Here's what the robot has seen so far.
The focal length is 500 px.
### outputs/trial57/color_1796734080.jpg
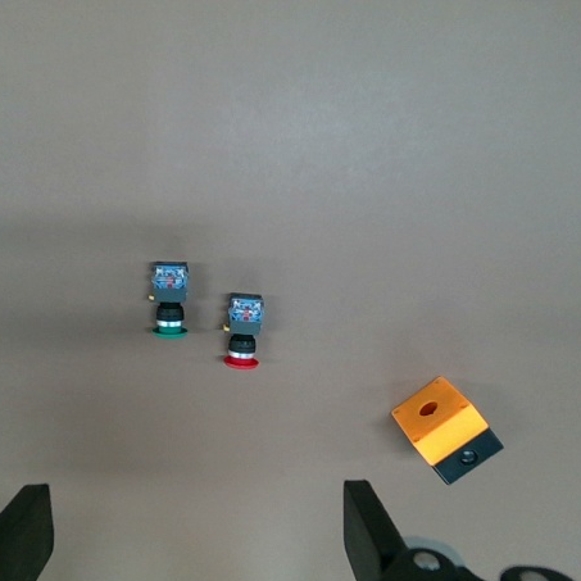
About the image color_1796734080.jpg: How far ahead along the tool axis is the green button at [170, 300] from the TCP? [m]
0.357
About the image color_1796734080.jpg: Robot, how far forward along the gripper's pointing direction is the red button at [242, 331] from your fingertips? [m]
0.360
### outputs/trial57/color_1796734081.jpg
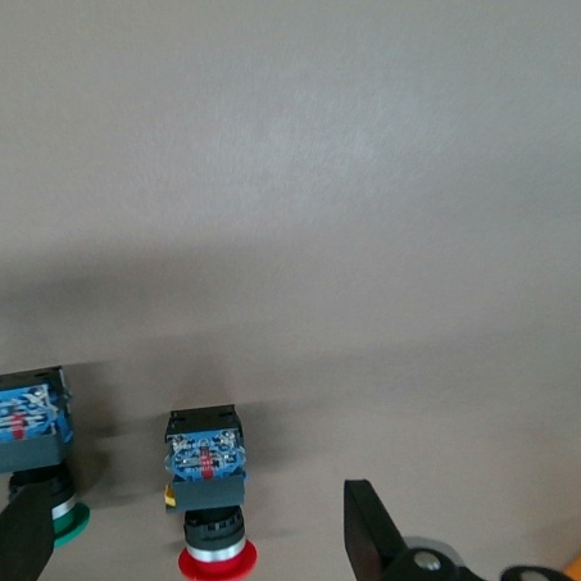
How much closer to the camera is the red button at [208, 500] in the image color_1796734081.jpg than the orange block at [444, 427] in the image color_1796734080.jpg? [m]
0.273
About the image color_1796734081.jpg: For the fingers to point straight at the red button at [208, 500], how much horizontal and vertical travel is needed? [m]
0.001 right / 0.035 down
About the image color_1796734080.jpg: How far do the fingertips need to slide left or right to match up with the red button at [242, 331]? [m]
0.027 right
